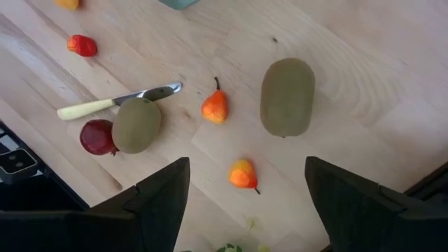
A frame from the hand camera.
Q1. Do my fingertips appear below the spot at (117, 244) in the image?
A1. Nope.

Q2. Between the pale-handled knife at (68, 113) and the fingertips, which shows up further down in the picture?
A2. The fingertips are further down in the picture.

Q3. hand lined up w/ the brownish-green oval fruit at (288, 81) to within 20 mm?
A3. nope

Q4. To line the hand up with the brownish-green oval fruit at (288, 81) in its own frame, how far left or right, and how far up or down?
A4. Shift 42 mm to the right and 25 mm up.

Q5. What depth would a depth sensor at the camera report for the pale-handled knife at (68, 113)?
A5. Approximately 325 mm.

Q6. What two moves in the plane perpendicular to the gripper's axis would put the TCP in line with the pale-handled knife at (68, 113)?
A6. To line the gripper up with the pale-handled knife at (68, 113) in its own frame, it should move 237 mm to the left and 39 mm down.

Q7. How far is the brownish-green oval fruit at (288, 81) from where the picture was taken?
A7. About 187 mm.

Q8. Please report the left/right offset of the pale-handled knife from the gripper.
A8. It comes to 237 mm to the left.

